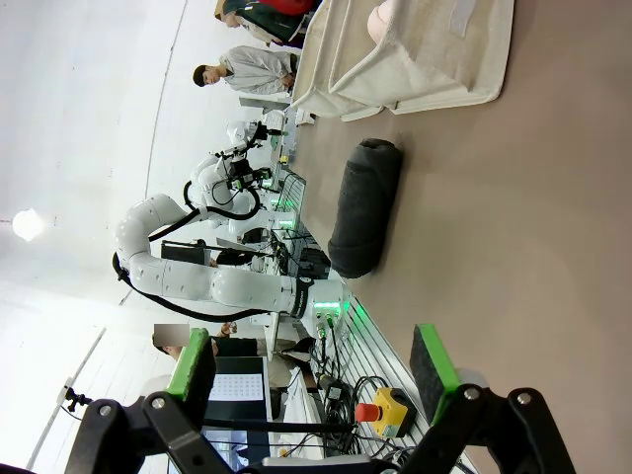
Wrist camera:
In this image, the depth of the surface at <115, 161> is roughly 3737 millimetres.
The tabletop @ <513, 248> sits 277 millimetres from the camera.
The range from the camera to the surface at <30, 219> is 3512 millimetres.
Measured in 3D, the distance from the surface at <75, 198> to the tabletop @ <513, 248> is 4674 millimetres.
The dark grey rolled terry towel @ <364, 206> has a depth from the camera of 506 millimetres.
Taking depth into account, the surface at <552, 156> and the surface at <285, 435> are 1181 millimetres apart.
